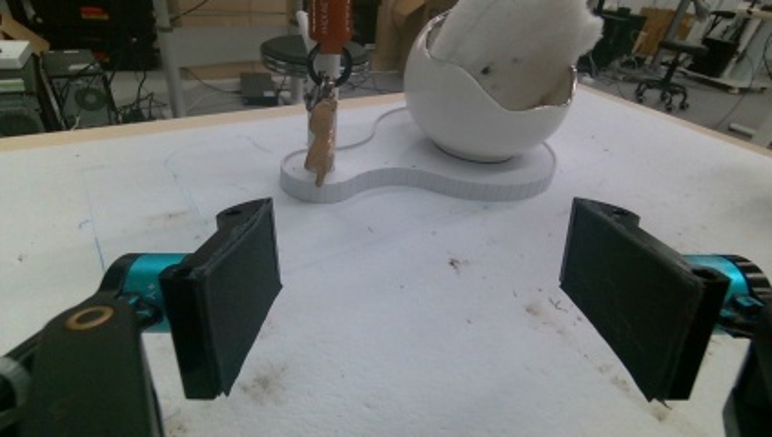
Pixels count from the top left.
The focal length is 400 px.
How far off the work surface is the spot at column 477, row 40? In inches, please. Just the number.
4.3
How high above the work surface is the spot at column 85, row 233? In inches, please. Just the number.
0.0
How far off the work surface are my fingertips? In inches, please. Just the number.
3.2
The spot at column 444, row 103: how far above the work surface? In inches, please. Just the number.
2.5
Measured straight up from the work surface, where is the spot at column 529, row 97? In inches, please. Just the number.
2.6
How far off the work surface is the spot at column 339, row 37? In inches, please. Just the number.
4.1
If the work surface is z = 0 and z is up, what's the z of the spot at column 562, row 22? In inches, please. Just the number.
5.0
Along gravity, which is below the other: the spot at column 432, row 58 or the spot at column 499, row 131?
spot at column 499, row 131
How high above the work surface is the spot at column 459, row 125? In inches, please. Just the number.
2.0
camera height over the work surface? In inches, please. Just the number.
5.8
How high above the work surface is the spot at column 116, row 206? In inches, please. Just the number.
0.0
